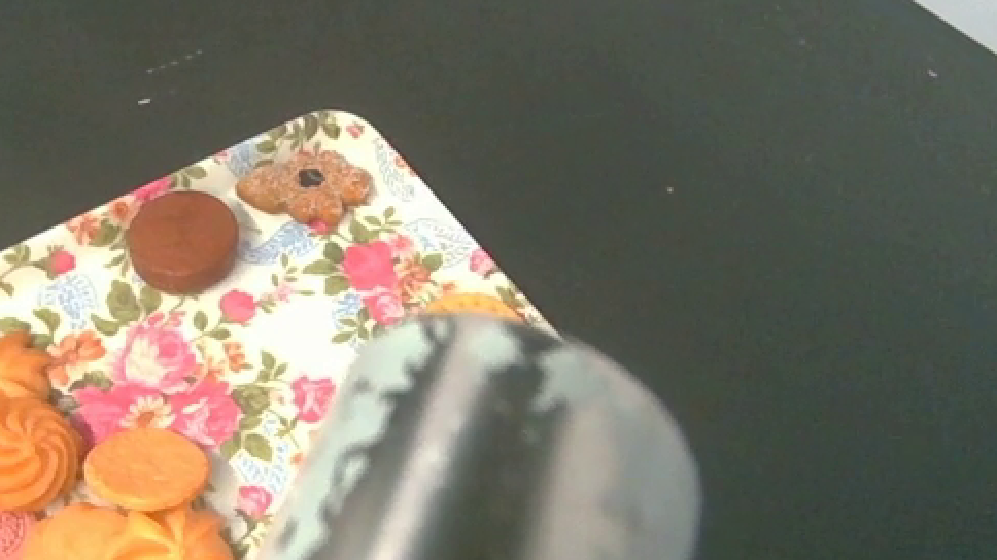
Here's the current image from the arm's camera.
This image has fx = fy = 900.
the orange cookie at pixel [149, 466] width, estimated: 1.6 inches
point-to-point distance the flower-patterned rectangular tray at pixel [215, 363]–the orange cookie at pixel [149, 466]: 2.0 inches
